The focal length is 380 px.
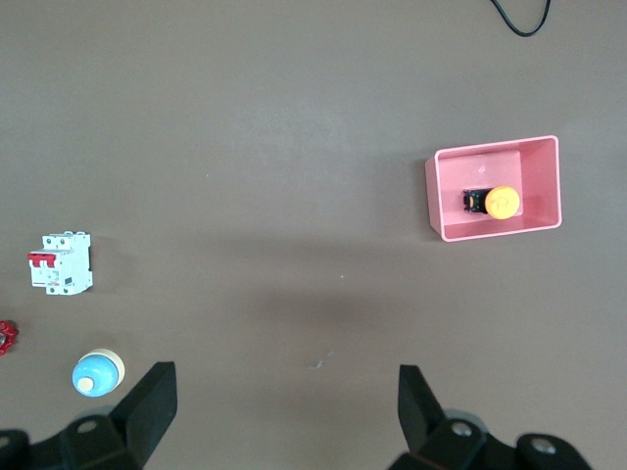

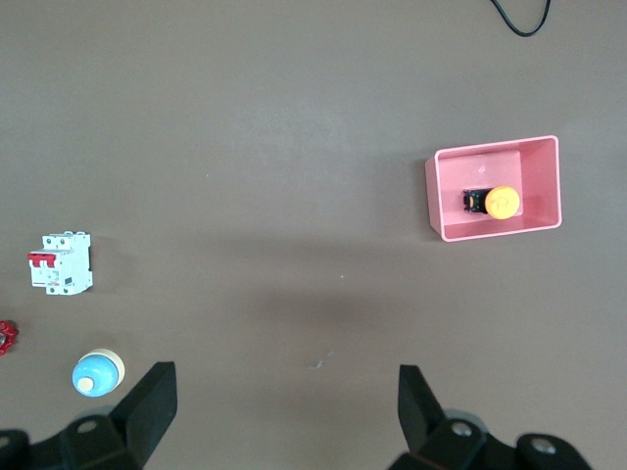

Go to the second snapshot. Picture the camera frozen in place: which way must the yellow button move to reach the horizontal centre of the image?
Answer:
left
